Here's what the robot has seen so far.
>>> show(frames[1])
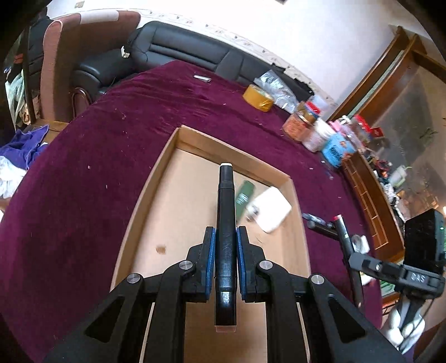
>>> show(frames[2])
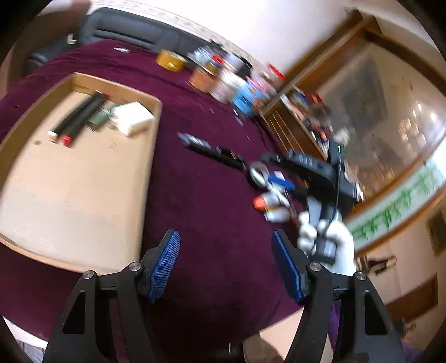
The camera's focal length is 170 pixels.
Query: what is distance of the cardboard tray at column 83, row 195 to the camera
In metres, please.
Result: Approximately 0.145 metres.
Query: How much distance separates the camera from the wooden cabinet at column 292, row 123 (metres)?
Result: Its depth is about 1.237 metres.
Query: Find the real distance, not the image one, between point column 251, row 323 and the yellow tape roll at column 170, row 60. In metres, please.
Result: Estimated: 0.736 metres.
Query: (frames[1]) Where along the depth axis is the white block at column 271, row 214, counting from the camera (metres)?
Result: Close to 0.219 metres.
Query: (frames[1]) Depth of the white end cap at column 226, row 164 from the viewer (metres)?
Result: Somewhere near 0.164 metres.
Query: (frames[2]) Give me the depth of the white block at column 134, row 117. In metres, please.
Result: It's roughly 0.223 metres from the lens.
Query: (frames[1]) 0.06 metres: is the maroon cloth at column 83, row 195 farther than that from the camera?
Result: yes
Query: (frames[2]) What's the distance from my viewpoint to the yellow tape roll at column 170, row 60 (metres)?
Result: That's 0.462 metres.
